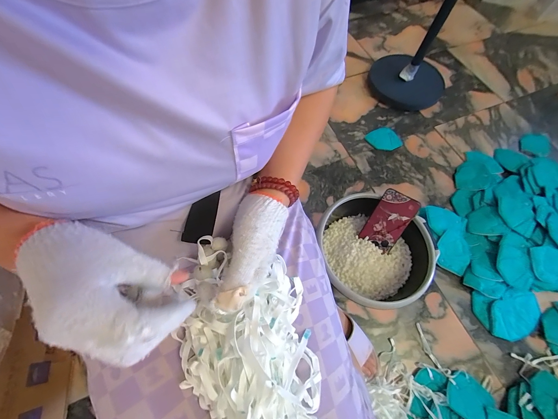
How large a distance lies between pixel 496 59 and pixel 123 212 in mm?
1695

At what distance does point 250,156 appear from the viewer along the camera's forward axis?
0.770 feet

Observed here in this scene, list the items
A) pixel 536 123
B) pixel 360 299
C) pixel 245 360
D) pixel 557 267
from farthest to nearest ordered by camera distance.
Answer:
pixel 536 123 > pixel 557 267 > pixel 360 299 > pixel 245 360

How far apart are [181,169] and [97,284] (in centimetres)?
10.8

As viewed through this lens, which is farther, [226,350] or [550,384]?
[550,384]

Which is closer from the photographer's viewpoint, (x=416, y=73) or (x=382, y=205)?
(x=382, y=205)

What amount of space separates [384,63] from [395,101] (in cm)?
20.8

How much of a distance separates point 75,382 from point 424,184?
1.21 metres

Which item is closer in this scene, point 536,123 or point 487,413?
point 487,413

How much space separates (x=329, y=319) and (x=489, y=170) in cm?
96.3

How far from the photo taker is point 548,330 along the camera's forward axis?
26.71 inches

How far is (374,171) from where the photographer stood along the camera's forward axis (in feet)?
3.03

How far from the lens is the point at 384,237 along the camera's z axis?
568 millimetres

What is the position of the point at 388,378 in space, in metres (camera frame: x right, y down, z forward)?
(0.281, 0.432, 0.623)

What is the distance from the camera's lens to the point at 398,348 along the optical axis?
0.67 metres

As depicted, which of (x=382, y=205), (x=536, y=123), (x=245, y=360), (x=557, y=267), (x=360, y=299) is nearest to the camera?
(x=245, y=360)

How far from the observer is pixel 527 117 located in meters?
1.03

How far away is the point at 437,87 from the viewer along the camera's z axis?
1050mm

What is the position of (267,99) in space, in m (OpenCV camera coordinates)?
(-0.009, -0.093, 0.205)

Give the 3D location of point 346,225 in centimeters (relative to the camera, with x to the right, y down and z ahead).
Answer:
(17.5, 4.0, 62.7)

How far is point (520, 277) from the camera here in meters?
0.72

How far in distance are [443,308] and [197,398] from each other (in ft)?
2.40

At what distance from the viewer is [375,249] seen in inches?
22.45
